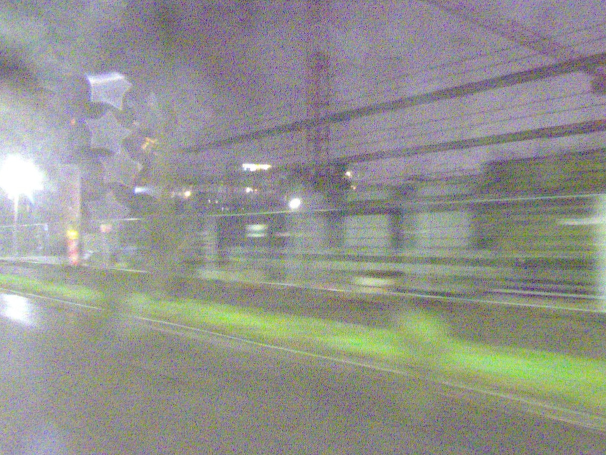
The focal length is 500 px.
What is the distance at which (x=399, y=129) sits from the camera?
1996cm

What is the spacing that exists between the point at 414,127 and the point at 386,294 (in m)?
9.72

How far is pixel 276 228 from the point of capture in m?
27.3

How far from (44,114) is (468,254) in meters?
17.2

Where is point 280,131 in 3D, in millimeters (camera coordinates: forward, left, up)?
(25264, 1086, 4734)

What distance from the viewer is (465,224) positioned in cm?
1912

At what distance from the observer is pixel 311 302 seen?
1104cm

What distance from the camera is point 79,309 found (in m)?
11.2

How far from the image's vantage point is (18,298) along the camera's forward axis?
45.7ft

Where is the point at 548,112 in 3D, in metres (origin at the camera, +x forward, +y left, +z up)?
(16.54, -8.46, 3.85)

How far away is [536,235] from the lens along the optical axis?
17152 mm

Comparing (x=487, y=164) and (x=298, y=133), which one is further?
(x=298, y=133)

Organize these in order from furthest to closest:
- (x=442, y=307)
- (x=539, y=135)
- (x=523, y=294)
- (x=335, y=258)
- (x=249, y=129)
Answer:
(x=249, y=129) → (x=335, y=258) → (x=539, y=135) → (x=523, y=294) → (x=442, y=307)

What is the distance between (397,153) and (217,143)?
12721mm

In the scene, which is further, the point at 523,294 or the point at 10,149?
the point at 10,149

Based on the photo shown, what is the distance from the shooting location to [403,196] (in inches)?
845

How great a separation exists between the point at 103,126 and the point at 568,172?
60.2ft

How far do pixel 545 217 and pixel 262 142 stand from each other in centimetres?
1577

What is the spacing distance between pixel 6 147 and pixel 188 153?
10.9 m

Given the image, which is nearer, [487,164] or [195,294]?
[195,294]

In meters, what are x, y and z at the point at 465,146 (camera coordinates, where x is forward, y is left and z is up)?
(18.01, -6.04, 2.93)

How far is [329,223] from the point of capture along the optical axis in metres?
24.5

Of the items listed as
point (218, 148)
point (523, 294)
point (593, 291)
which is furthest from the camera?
point (218, 148)
